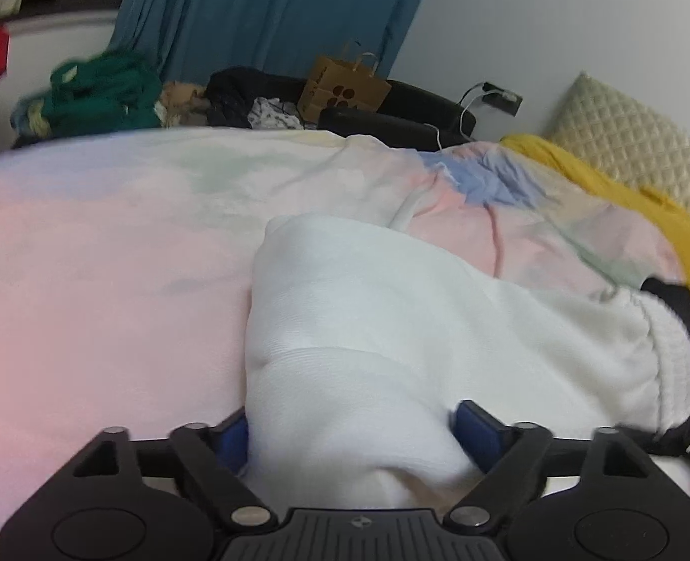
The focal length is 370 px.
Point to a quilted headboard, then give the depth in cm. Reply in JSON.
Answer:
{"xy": [659, 138], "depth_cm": 80.2}

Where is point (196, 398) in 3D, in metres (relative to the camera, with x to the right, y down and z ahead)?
(-0.072, 0.055, 0.163)

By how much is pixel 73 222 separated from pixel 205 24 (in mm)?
1354

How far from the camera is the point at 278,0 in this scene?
120.5cm

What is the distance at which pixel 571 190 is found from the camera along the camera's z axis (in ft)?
2.184

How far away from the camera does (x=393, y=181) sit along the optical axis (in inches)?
18.83

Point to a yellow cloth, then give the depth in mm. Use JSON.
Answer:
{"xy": [624, 194], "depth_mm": 744}

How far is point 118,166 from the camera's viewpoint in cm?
30.4

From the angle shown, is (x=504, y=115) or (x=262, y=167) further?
(x=504, y=115)

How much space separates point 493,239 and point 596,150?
899 millimetres

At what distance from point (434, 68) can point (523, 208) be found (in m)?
1.301

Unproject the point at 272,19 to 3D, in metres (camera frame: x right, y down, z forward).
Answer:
(-0.307, -1.087, 1.254)

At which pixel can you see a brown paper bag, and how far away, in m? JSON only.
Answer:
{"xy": [343, 91], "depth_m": 1.421}

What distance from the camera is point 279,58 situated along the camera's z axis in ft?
4.600

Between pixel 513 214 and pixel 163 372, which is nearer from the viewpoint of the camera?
pixel 163 372

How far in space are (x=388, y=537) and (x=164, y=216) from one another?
28.5cm

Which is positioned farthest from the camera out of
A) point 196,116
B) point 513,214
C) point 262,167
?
point 196,116

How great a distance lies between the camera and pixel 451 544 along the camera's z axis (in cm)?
4.9

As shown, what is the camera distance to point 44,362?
0.143 m

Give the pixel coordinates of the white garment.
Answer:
(434, 319)

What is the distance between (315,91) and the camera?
1.401 meters
